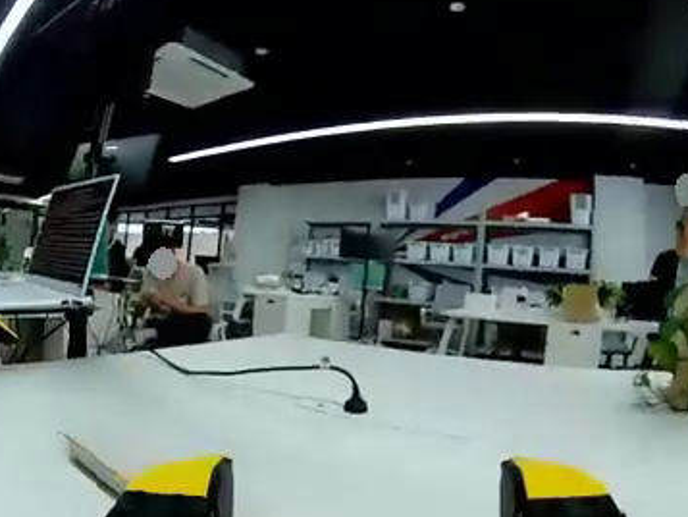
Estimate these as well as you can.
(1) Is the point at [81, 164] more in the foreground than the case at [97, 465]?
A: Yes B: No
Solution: B: No
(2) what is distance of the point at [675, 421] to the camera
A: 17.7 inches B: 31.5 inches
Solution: A: 17.7 inches
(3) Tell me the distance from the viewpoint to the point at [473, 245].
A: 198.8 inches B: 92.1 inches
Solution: A: 198.8 inches
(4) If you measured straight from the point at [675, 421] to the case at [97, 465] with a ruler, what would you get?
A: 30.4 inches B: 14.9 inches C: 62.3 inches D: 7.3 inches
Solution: A: 30.4 inches
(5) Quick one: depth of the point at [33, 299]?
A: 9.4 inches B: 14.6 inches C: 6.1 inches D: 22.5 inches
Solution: D: 22.5 inches
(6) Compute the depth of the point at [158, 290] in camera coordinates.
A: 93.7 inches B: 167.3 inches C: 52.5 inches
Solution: A: 93.7 inches
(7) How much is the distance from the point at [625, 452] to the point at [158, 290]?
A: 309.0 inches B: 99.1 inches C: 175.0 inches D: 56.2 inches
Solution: B: 99.1 inches
